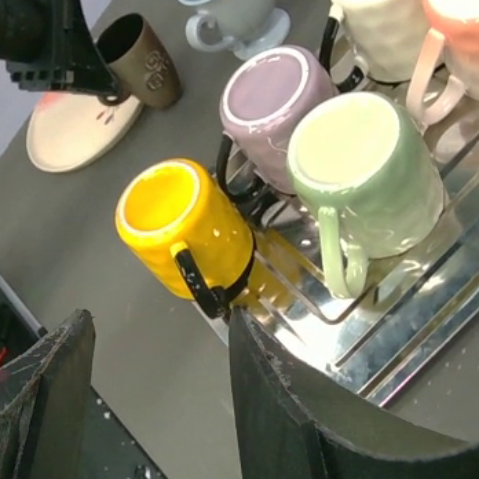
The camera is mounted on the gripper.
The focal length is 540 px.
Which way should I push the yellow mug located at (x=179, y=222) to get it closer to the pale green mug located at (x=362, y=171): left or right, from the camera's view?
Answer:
right
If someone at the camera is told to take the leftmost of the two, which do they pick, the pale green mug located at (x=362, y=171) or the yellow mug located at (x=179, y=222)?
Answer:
the yellow mug
